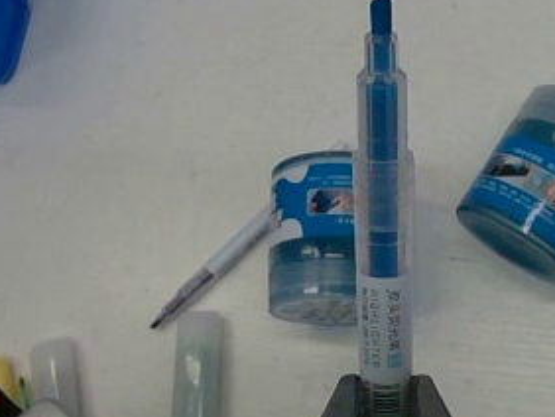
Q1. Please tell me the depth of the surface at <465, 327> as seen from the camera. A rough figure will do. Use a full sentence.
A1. In camera coordinates, the surface at <465, 327> has a depth of 15 inches.

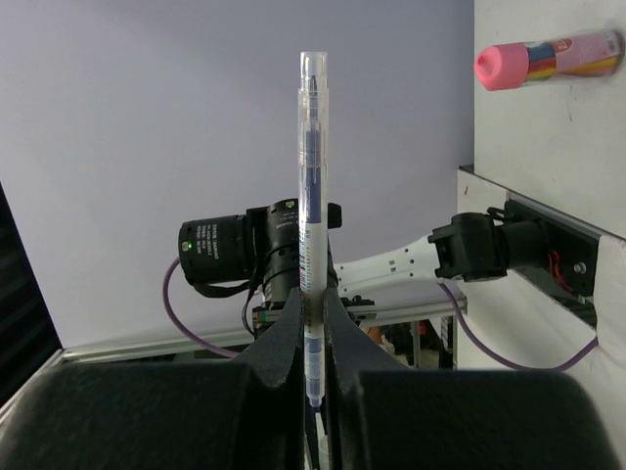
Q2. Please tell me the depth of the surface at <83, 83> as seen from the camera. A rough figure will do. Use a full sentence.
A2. In camera coordinates, the surface at <83, 83> has a depth of 27 inches.

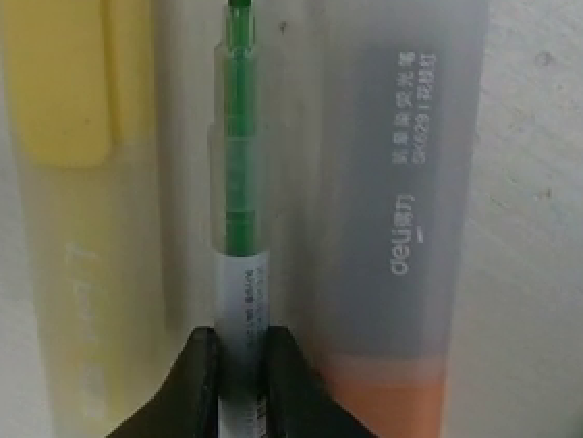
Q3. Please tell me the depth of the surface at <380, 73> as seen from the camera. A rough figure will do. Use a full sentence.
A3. In camera coordinates, the surface at <380, 73> has a depth of 5 inches.

